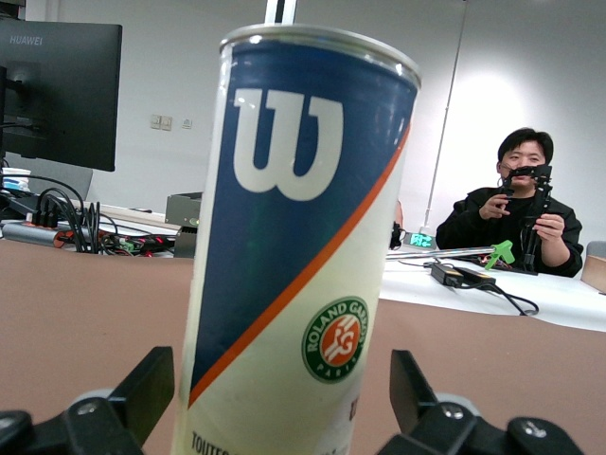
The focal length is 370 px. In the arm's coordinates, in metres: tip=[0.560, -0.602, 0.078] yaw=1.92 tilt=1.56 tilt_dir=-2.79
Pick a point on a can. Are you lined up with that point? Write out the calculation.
Can: at (316, 100)
Going straight down, the gripper lands: below the image
Gap right in the image ≈ -0.004 m
Gap up in the image ≈ -0.051 m, after correcting for the viewing angle (in raw pixels, the point is above the landing spot)
Image right, in the arm's axes = (cos(yaw), sin(yaw)) = (cos(1.92), sin(1.92)) = (-0.342, 0.940)
Image up, in the arm's axes = (-sin(yaw), cos(yaw)) = (-0.940, -0.342)
Move = gap right × image right + gap up × image up = -0.004 × (-0.342, 0.940) + (-0.051) × (-0.940, -0.342) = (0.049, 0.014) m
Target = tip + move = (0.560, -0.602) + (0.049, 0.014) = (0.609, -0.588) m
Distance to move = √(0.049² + 0.014²) = 0.051 m
Lined up (within 0.02 m)? 0.051 ≥ 0.02, so no
